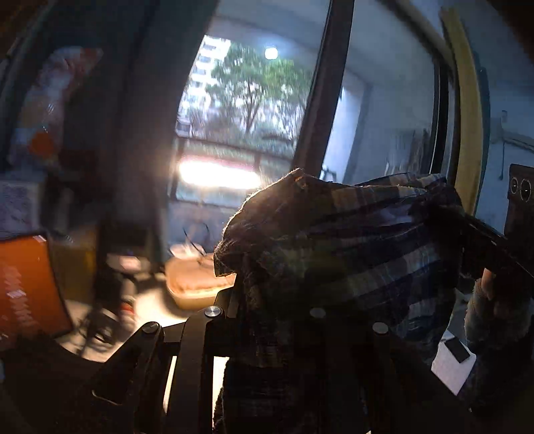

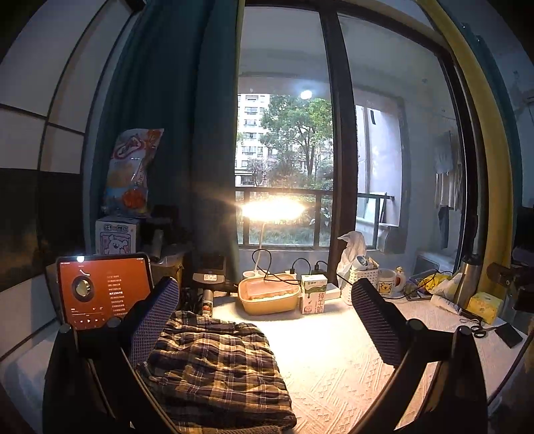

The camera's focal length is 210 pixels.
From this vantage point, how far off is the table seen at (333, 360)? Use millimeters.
331 mm
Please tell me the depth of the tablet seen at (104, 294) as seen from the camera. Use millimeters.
328 mm
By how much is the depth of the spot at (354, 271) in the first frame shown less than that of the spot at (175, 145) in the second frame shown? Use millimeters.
457 mm
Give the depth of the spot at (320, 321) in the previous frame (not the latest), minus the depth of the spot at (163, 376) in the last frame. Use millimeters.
-135 mm
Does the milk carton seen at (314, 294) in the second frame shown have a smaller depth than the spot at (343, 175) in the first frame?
yes
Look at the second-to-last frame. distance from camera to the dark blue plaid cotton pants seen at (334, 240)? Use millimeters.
113 mm
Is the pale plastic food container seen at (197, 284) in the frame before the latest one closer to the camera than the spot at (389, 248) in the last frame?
yes
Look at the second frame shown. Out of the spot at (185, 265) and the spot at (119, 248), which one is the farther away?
the spot at (185, 265)
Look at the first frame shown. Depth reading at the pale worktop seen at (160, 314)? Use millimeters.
351 mm
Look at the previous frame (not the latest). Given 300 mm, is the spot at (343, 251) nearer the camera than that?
yes
